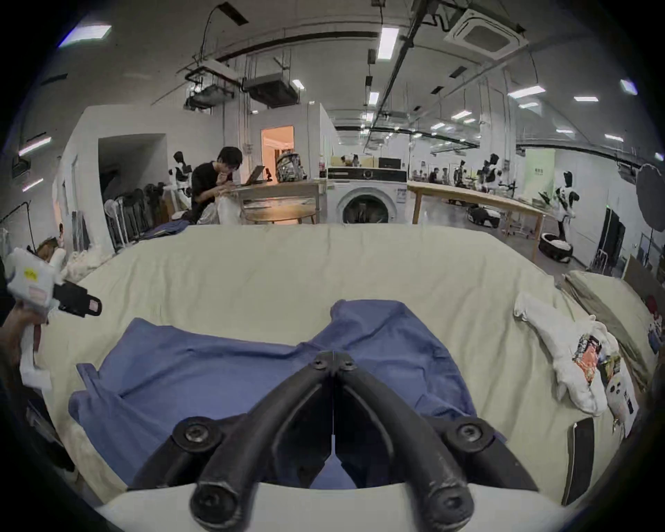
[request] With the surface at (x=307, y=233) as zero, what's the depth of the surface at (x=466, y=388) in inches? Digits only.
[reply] -23.0
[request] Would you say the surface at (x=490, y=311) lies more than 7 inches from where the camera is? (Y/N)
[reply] Y.
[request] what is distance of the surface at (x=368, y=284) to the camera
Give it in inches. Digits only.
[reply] 17.7
